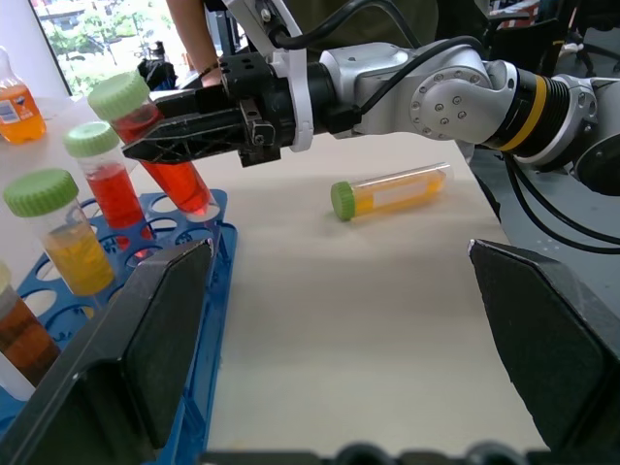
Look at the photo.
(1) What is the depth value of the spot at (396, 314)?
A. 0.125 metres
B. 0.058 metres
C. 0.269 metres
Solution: C. 0.269 metres
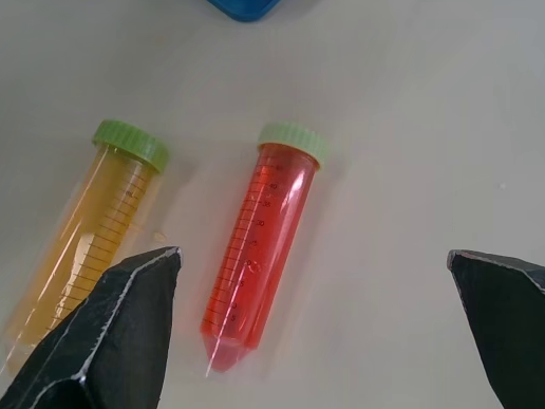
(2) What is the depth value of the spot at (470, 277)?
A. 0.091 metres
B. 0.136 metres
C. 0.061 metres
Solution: A. 0.091 metres
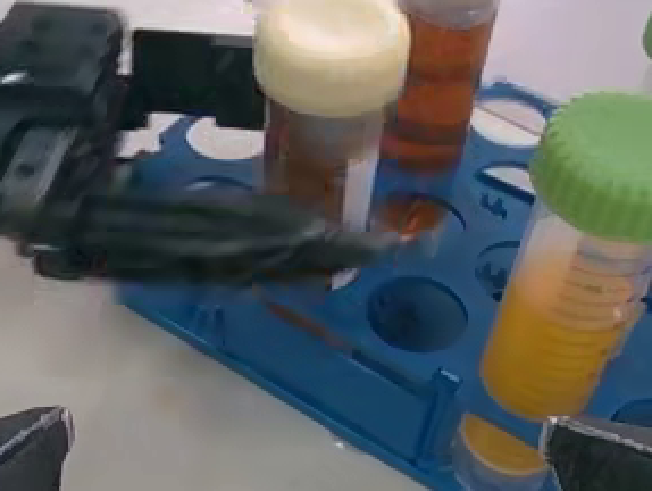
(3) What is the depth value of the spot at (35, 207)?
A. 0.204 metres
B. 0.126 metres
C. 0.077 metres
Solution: A. 0.204 metres
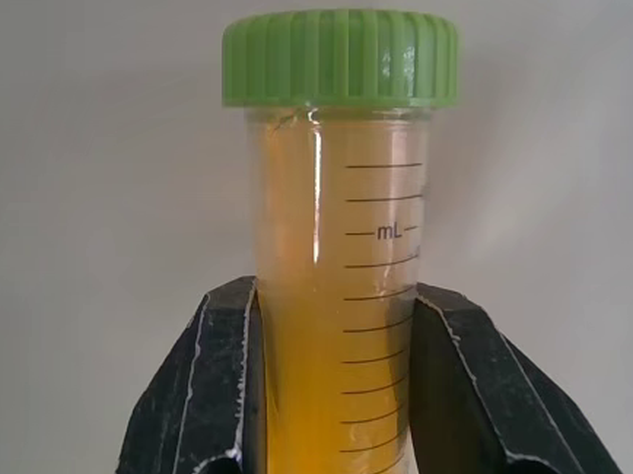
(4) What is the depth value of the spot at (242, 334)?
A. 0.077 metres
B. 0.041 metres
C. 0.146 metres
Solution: A. 0.077 metres
